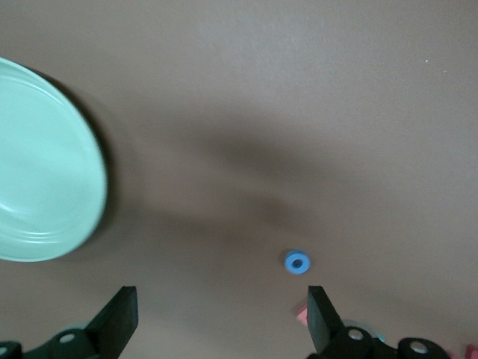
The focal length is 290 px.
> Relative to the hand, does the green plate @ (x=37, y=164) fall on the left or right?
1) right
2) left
2
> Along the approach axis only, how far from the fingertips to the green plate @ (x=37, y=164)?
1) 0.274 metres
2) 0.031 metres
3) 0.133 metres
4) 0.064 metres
3
